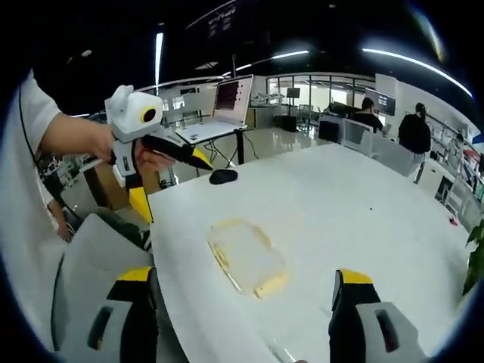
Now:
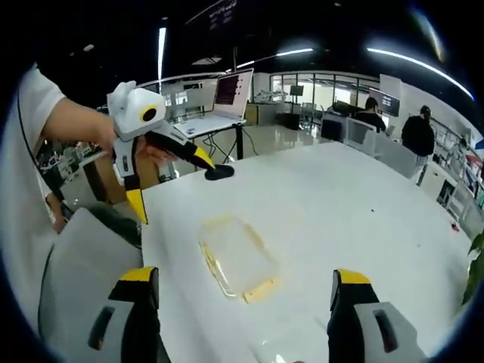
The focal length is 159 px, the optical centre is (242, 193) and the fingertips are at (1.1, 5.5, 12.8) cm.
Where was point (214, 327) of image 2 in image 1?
[228, 322]
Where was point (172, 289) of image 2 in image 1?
[184, 287]
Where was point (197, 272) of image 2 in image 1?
[209, 270]
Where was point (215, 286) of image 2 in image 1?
[227, 283]
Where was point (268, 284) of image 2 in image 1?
[277, 279]
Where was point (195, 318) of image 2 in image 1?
[209, 313]
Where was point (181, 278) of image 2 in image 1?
[192, 277]
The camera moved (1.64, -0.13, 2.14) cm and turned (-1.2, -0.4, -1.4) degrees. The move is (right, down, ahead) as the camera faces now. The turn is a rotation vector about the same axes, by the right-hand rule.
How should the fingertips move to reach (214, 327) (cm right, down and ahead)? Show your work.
Match in image 1: (228, 322)
Lens distortion: too large to triangulate
Estimated depth ≈ 17.3 cm
Right of the camera ≈ -4.3 cm
Down from the camera ≈ 20.2 cm
From the fingertips = (right, down, depth) - fingertips = (-4.3, 20.2, 17.3) - (1.1, 5.5, 12.8) = (-5.4, 14.7, 4.5) cm
If I closed now, would that point be between the fingertips? no
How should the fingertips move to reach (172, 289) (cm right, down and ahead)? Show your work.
Match in image 1: (184, 287)
Lens distortion: too large to triangulate
Estimated depth ≈ 22.4 cm
Right of the camera ≈ -12.4 cm
Down from the camera ≈ 16.9 cm
From the fingertips = (right, down, depth) - fingertips = (-12.4, 16.9, 22.4) - (1.1, 5.5, 12.8) = (-13.5, 11.4, 9.6) cm
If I closed now, would that point be between the fingertips? no
